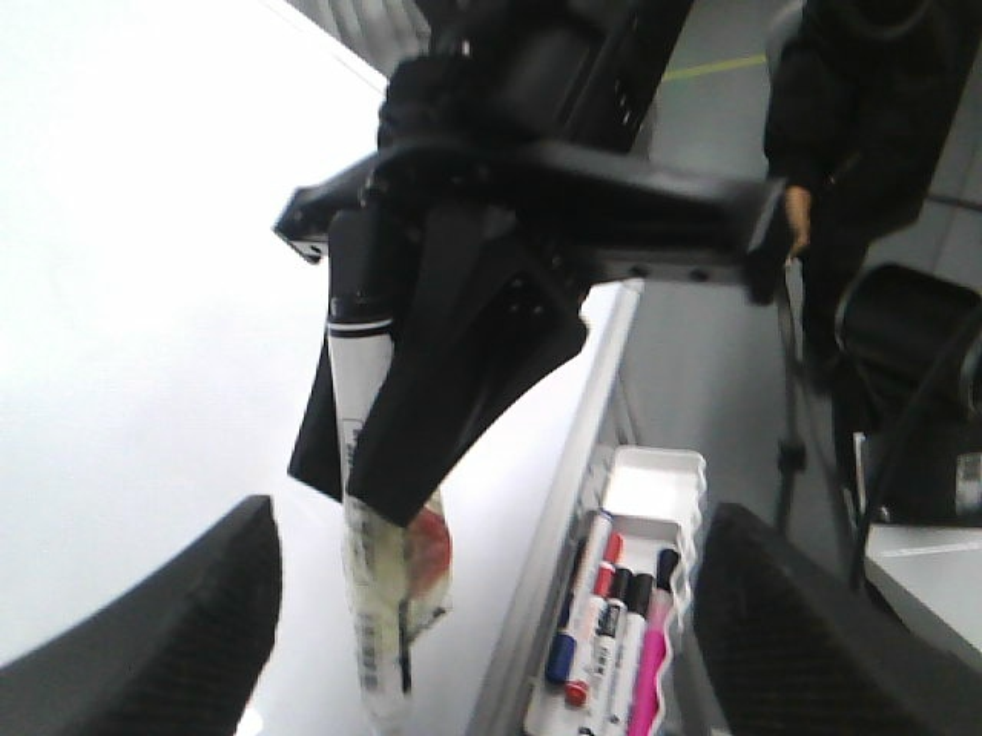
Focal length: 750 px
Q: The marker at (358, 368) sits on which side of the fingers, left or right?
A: Left
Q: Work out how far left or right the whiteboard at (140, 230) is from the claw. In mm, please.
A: 182 mm to the left
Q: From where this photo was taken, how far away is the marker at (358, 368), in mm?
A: Approximately 186 mm
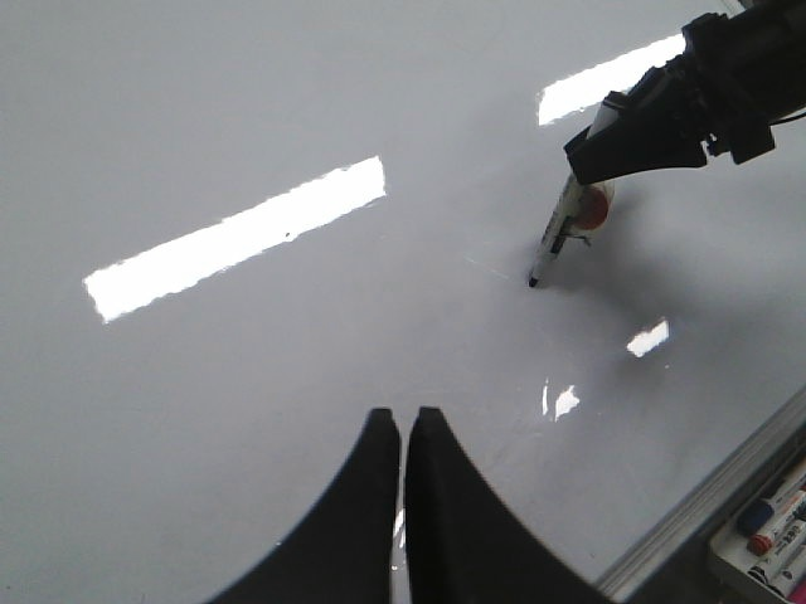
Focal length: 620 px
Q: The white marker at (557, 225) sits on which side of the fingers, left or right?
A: Right
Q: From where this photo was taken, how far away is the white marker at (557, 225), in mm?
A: Approximately 403 mm
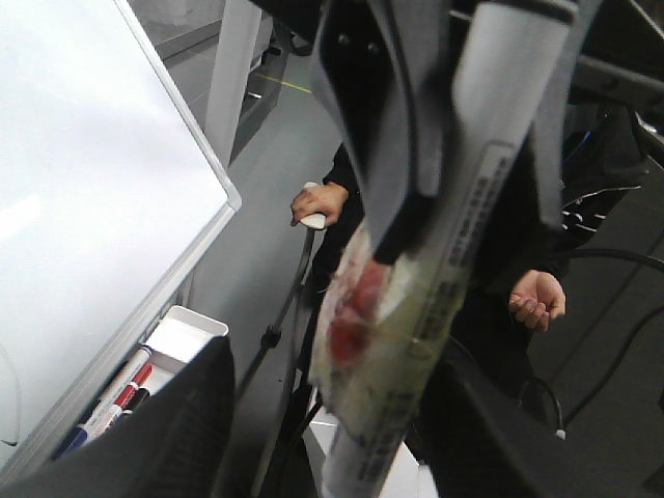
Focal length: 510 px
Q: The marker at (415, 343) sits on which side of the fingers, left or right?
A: Right
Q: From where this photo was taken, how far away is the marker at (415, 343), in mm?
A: Approximately 89 mm
